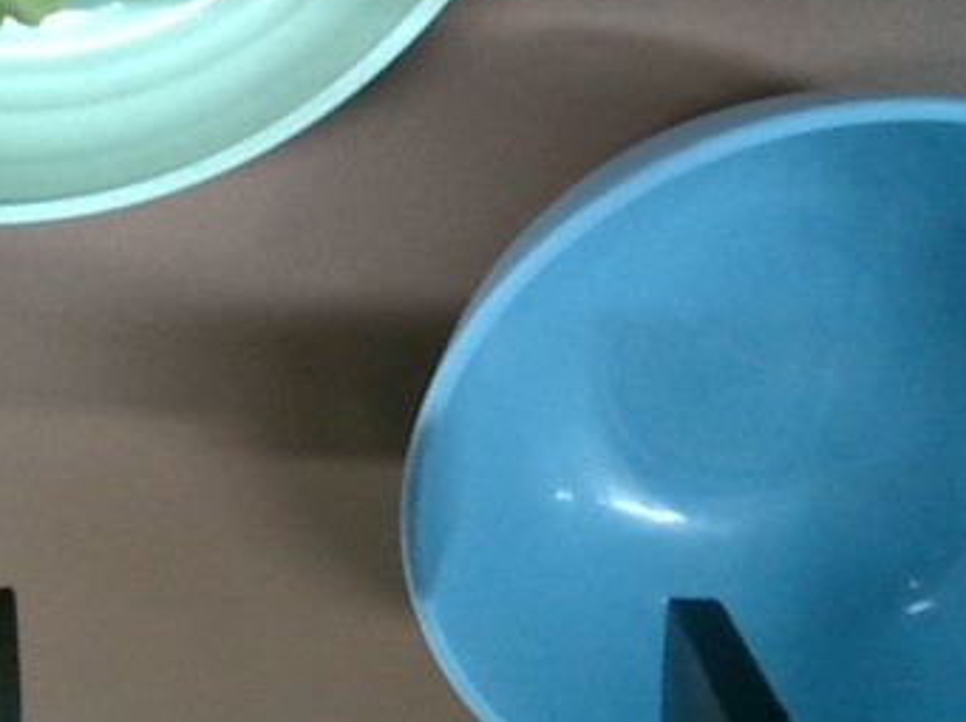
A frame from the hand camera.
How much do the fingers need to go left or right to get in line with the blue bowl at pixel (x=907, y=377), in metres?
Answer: Roughly 0.104 metres to the right.
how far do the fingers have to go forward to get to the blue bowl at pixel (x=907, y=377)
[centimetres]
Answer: Around 4.6 centimetres to go.
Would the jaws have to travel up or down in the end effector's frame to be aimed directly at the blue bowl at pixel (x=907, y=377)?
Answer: It's up in the gripper's frame.
